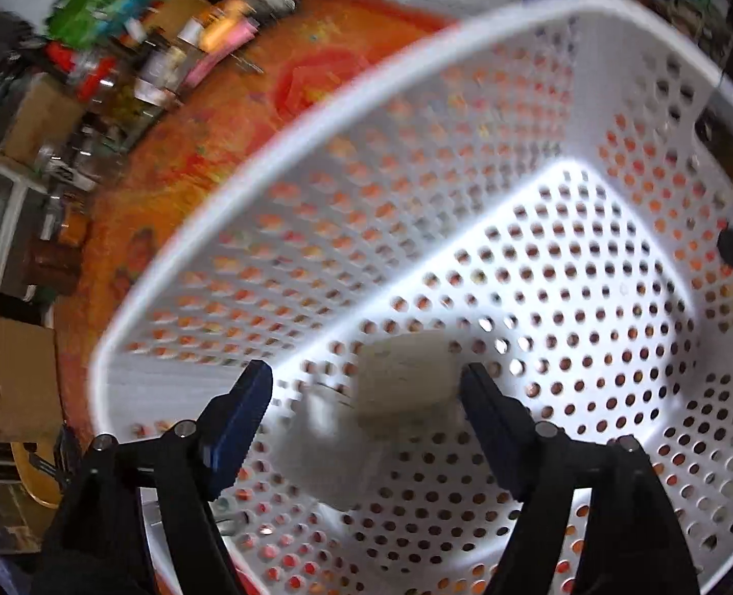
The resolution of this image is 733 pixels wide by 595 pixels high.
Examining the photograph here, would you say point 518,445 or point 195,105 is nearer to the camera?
point 518,445

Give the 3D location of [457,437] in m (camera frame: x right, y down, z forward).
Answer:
(0.054, 0.084, 0.168)

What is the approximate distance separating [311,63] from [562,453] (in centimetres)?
42.8

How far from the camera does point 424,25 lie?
26.1 cm

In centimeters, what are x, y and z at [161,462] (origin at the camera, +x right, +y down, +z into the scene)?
(-5.4, 4.4, 6.1)

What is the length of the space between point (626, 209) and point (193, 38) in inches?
25.36

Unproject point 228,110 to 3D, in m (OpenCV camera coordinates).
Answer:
(-0.185, -0.247, 0.333)

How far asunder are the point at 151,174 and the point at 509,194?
47.0cm

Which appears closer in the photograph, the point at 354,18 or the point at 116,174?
the point at 354,18

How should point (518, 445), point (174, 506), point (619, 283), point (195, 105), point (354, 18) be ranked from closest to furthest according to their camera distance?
point (174, 506), point (518, 445), point (619, 283), point (354, 18), point (195, 105)

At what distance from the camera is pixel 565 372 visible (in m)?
0.16

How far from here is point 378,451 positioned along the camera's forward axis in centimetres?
17.9

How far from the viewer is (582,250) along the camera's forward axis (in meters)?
0.16

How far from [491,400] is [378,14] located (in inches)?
18.34

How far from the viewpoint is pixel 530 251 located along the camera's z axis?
0.18m

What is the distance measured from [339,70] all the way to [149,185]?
31.2 centimetres

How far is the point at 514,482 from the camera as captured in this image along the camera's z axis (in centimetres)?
6.6

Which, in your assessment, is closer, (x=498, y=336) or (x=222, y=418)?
(x=222, y=418)

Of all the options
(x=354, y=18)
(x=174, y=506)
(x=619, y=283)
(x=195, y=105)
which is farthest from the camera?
(x=195, y=105)

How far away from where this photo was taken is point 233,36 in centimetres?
34.2

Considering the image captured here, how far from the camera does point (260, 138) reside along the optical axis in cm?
29.9

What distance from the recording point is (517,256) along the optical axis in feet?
0.58

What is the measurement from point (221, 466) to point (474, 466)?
0.486 feet
